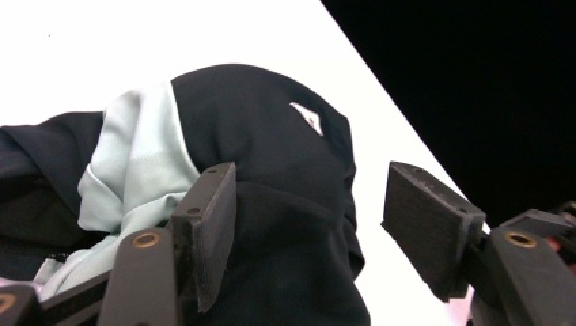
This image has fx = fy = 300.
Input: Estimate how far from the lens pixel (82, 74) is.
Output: It's roughly 20.9 centimetres from the lens.
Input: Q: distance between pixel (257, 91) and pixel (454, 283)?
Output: Close to 11.7 centimetres.
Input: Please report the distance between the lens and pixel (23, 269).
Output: About 14.2 centimetres from the camera.
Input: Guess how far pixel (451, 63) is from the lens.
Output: 67.3 centimetres from the camera.
